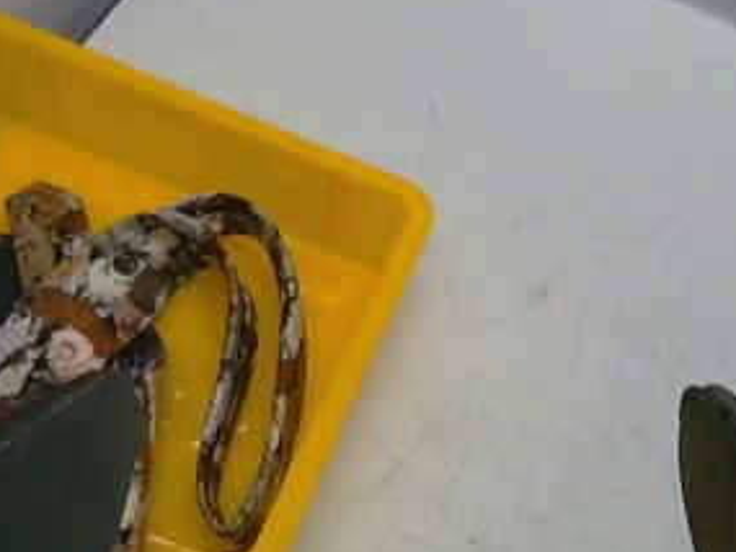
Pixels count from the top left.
Question: what is distance of the surface at x=543, y=545 to the camera
A rough figure will do.
Answer: Estimated at 460 millimeters.

Question: What's the depth to the surface at x=437, y=305? A rough figure will do.
Answer: Its depth is about 524 millimeters.

Question: Tell me the distance from the camera to the surface at x=644, y=83. A rough figure will do.
Answer: Somewhere near 645 millimeters.

Question: How much distance separates the camera from the surface at x=590, y=437? A rough figure will do.
Answer: 495 millimeters from the camera.

Question: How far does the camera sit from the surface at x=698, y=488? A rough figure will do.
Answer: The depth is 137 millimeters.

Question: what depth is the surface at x=143, y=83 at
A rough figure will do.
Answer: I'd estimate 490 millimeters.

Question: Give the depth of the surface at x=479, y=377 relative to the camera. A rough figure will do.
Answer: About 504 millimeters.

Question: How long would a straight line from the surface at x=644, y=83 to the surface at x=543, y=545 be? A rough figure will do.
Answer: Somewhere around 324 millimeters.

